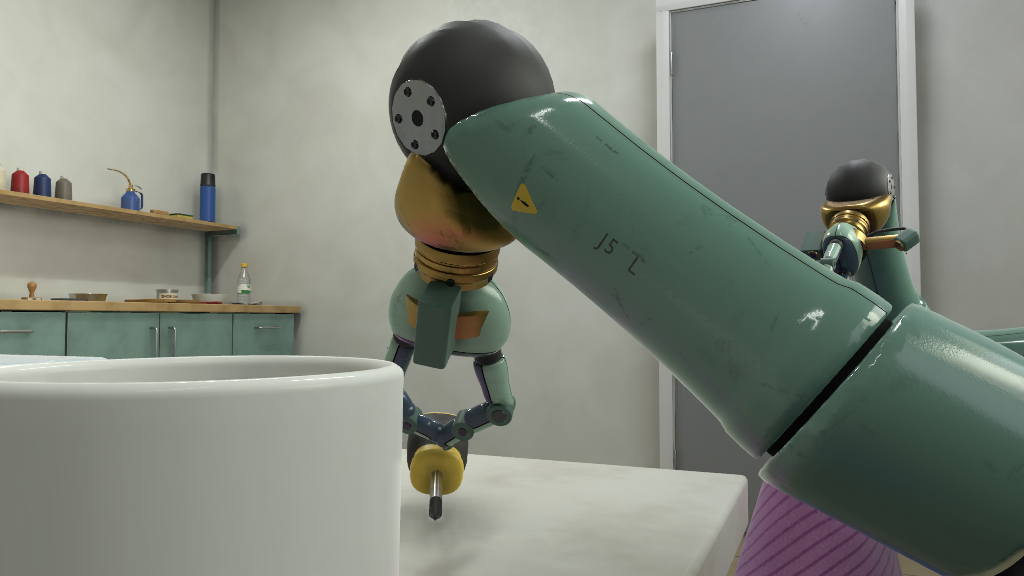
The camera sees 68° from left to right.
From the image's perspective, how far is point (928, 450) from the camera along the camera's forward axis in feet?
0.683

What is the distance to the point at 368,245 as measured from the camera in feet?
12.061

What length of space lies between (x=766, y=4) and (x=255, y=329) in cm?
257.6

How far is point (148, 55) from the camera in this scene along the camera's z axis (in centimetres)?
371.9

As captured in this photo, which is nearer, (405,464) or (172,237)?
(405,464)

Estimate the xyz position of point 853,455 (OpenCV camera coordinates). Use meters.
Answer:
(0.096, 0.047, 0.213)

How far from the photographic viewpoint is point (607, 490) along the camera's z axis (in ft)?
1.521

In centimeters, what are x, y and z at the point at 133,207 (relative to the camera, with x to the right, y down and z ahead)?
(-171.2, -36.4, 342.8)

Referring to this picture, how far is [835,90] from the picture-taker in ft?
8.950

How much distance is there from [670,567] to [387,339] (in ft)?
11.032

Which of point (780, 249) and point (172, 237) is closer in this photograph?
point (780, 249)

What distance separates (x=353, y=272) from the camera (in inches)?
145.84

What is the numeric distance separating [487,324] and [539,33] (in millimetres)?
3240

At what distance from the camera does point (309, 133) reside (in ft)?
12.597

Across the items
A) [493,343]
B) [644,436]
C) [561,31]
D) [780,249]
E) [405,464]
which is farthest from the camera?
[561,31]

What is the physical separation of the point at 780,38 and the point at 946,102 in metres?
0.631

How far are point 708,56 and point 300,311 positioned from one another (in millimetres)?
2257

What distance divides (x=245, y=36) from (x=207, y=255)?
1.181 meters

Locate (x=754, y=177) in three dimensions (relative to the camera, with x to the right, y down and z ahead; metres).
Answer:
(0.904, -0.412, 2.826)

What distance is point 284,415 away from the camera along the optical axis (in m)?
0.113

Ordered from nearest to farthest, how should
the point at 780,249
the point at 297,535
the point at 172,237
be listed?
1. the point at 297,535
2. the point at 780,249
3. the point at 172,237

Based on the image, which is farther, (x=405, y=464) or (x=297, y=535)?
(x=405, y=464)

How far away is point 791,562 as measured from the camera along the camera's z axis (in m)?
0.657
